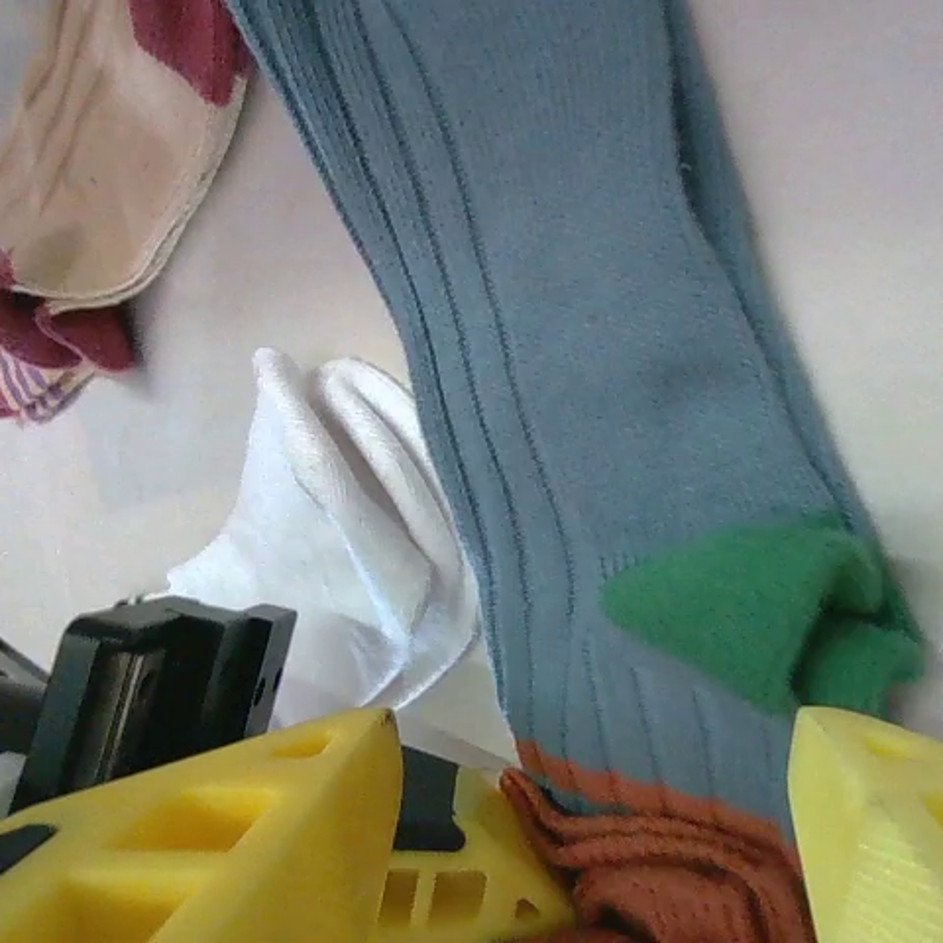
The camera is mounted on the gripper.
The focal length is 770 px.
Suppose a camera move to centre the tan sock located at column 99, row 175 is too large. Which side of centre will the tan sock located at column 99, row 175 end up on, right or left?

right

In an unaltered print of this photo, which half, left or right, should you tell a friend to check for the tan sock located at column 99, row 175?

left

